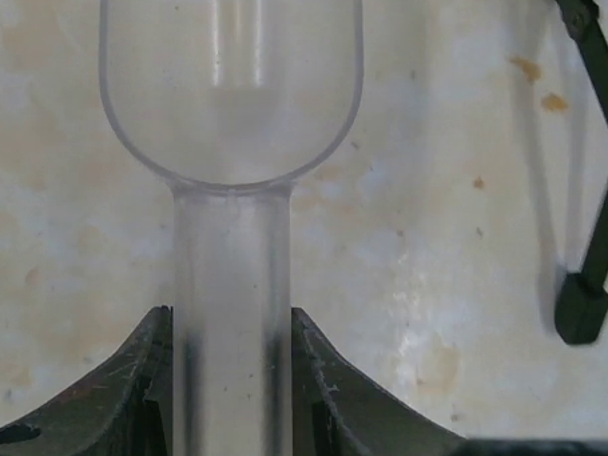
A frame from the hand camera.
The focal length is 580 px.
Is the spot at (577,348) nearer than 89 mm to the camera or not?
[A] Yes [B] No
B

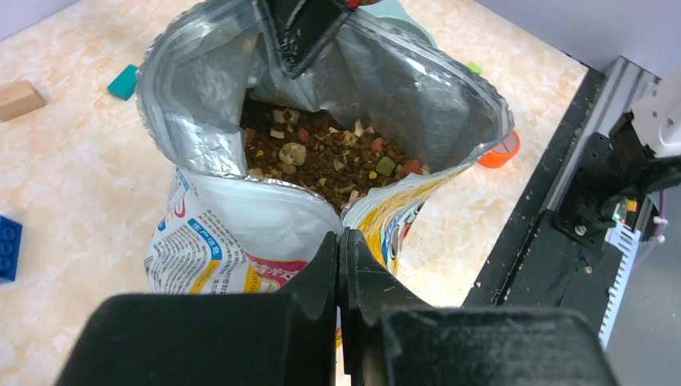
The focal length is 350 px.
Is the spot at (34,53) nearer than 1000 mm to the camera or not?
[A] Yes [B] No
A

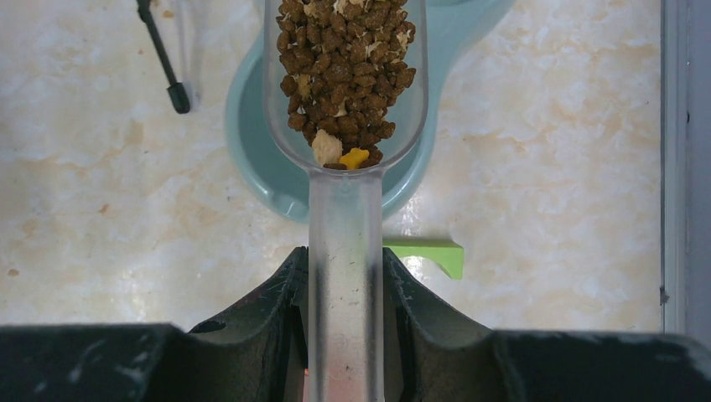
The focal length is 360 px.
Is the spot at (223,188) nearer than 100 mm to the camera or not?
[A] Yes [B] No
B

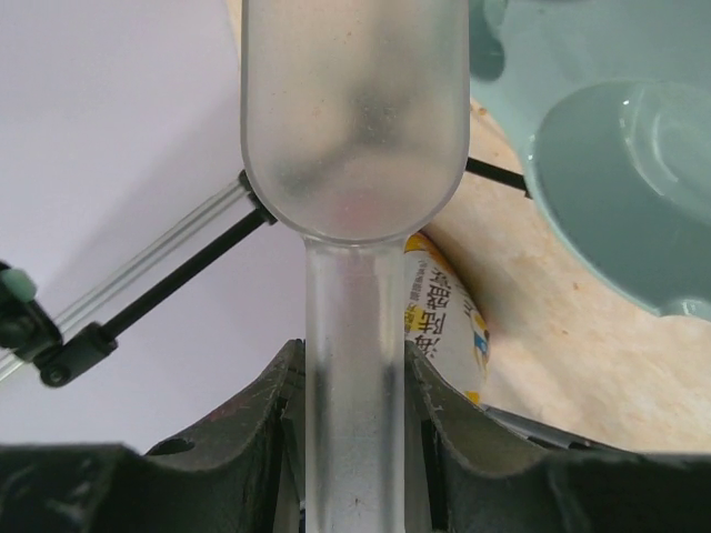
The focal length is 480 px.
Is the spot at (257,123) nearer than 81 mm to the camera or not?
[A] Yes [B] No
B

